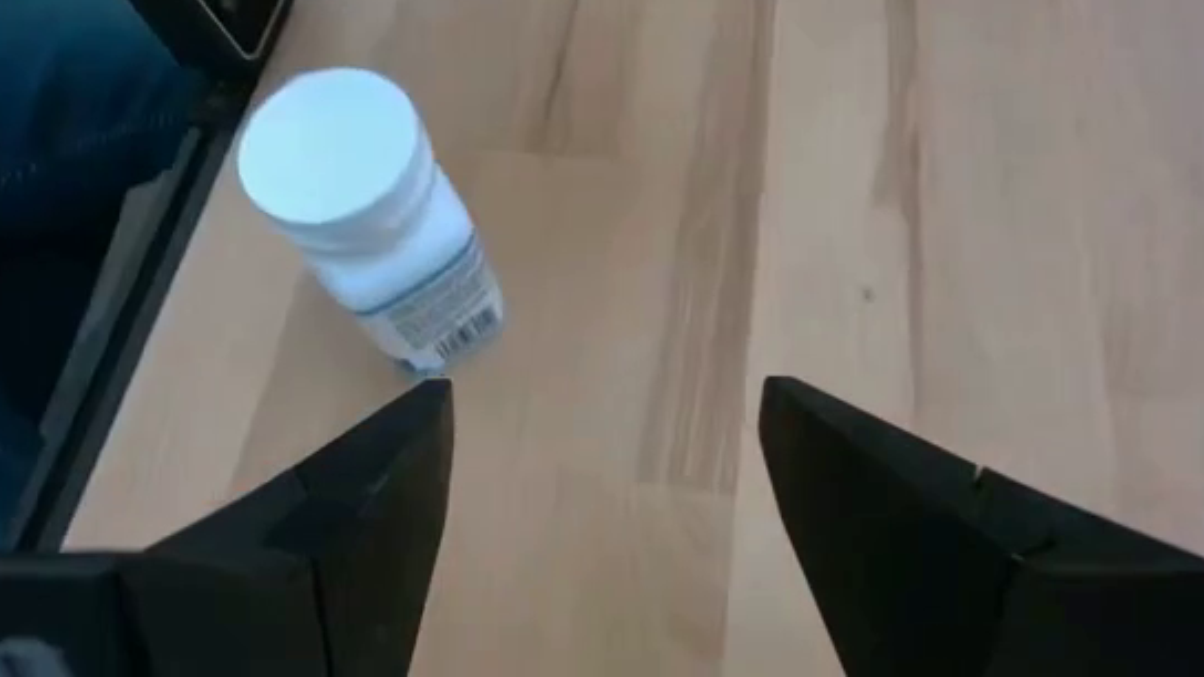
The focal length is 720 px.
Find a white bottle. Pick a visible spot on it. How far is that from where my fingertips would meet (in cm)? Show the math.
Where the fingertips would meet: pixel (607, 407), depth ≈ 10.9 cm
White bottle: pixel (344, 178), depth ≈ 14.4 cm
Ahead = object depth − fingertip depth = 14.4 − 10.9 = 3.5 cm
Right of the fingertips ≈ -4.9 cm
Down from the fingertips ≈ -4.0 cm
Distance = √(ahead² + right² + down²) = √(3.5² + (-4.9)² + (-4.0)²) = 7.2 cm
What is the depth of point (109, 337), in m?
0.228
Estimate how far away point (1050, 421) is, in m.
0.189
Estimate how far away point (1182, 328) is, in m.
0.194
